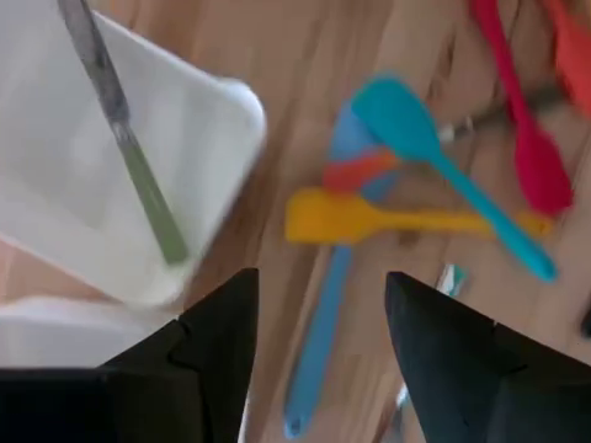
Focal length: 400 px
Is the spot at pixel column 113, row 147 less than 60cm out from the lens? Answer yes or no.
Yes

Is the spot at pixel column 575, row 149 less than 18cm out from the lens? Answer yes or no.
No

Is the spot at pixel column 106, row 313 less than 60cm out from the lens? Answer yes or no.
Yes

Is the spot at pixel column 515, row 321 less than 40cm out from the lens? Answer yes or no.
Yes

Is the spot at pixel column 367, row 346 less than 60cm out from the lens? Answer yes or no.
Yes

